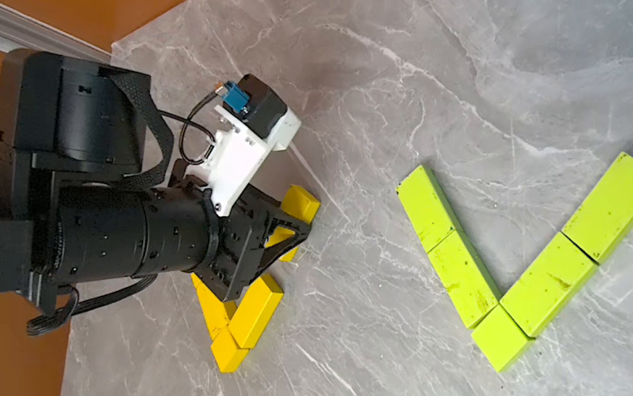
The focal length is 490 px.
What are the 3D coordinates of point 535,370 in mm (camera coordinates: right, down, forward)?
(144, 106, 295)

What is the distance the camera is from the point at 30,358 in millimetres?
749

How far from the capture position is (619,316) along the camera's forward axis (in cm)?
26.4

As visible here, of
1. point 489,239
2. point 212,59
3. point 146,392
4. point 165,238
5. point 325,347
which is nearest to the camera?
point 489,239

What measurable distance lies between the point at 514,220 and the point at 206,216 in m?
0.23

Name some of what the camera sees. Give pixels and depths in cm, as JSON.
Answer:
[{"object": "yellow brick", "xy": [301, 203], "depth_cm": 46.9}]

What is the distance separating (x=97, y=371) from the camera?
27.06 inches

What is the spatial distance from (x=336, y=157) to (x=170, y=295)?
270 millimetres

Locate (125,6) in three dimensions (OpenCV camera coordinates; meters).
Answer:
(-0.254, -0.248, 0.772)

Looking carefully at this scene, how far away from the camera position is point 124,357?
651 mm

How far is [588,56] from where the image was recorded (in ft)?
1.03

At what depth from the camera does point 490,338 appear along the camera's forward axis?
1.007 feet

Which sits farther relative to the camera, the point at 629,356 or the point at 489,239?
the point at 489,239

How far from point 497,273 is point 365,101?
0.20 metres

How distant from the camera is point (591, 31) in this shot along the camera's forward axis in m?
0.32

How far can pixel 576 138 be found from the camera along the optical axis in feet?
1.01

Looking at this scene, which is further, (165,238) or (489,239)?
(165,238)

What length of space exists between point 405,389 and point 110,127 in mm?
258
